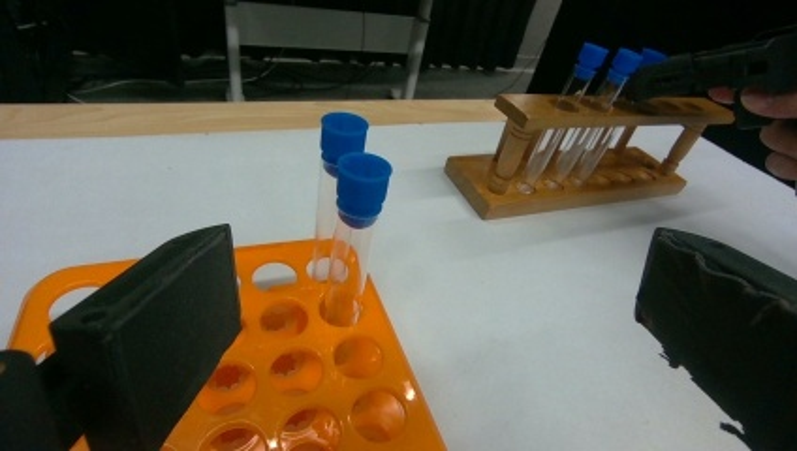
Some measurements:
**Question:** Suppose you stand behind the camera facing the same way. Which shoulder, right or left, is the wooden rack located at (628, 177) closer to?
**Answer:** Right.

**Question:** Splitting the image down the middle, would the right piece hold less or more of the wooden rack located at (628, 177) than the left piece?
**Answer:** More.

